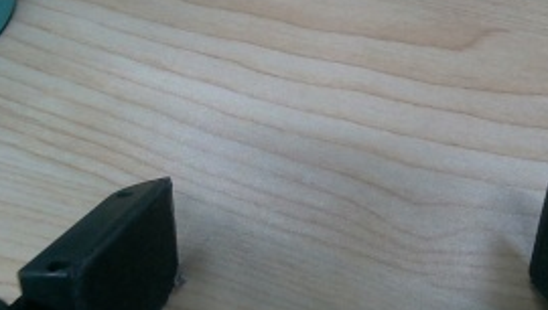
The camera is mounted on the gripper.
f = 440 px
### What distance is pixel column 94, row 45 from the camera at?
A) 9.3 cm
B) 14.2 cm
B)

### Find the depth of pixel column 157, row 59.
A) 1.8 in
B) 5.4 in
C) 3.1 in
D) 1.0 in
B)

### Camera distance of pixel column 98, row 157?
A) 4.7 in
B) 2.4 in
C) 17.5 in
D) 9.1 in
A)

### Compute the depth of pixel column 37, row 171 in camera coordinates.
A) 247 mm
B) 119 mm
B)

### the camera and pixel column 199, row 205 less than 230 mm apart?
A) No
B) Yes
B)

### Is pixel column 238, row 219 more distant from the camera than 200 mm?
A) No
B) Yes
A)

